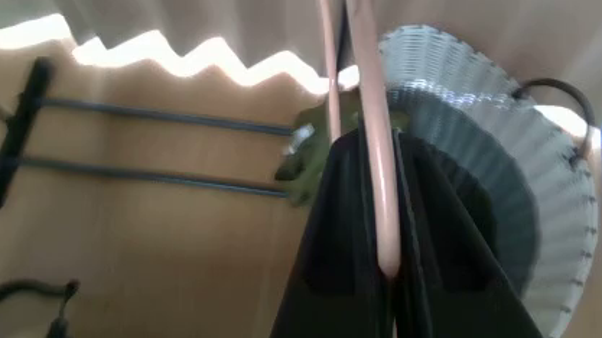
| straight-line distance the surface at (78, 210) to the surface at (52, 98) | 28.1 cm |
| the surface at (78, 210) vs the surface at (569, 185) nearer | The surface at (569, 185) |
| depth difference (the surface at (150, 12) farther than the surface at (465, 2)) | 15.7 cm |
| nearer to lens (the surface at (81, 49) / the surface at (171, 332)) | The surface at (171, 332) |
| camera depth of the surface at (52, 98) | 114.1 cm |
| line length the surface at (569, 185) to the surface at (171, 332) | 79.2 cm |
